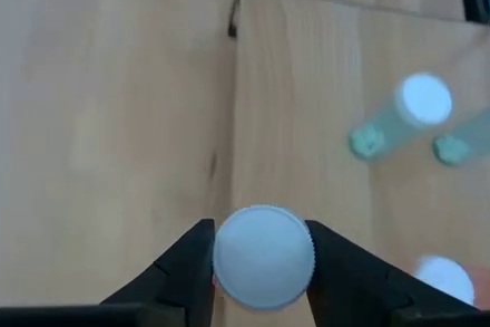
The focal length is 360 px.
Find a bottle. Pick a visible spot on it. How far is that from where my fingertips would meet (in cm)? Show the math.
Where the fingertips would meet: at (260, 242), depth ≈ 11.0 cm
Bottle: at (418, 107), depth ≈ 17.2 cm
Ahead = object depth - fingertip depth = 17.2 - 11.0 = 6.2 cm
Right of the fingertips ≈ 8.2 cm
Down from the fingertips ≈ -5.4 cm
Distance = √(ahead² + right² + down²) = √(6.2² + 8.2² + (-5.4)²) = 11.6 cm
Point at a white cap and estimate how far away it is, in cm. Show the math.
Position in the image: (264, 252)
Opposite edges: (263, 205), (263, 309)
Span in the image = 309 - 205 = 104 px
Real span ≈ 2.6 cm
Distance from the camera = focal length · real span / span in the image = 360 · 2.6 / 104 = 9.0 cm
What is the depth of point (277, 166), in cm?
22.1
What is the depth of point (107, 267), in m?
0.231
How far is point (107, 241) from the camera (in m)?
0.235
